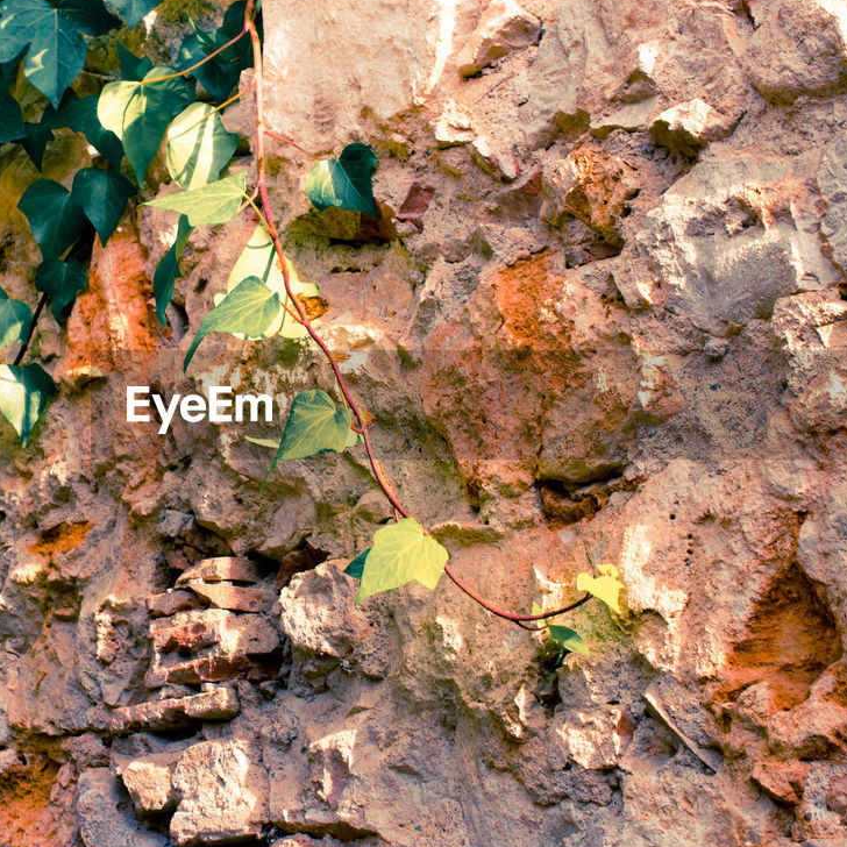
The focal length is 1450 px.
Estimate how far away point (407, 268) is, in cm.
79.0
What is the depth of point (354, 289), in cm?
80.6
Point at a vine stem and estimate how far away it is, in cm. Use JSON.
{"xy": [319, 341], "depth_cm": 73.0}
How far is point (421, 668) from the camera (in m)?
0.727
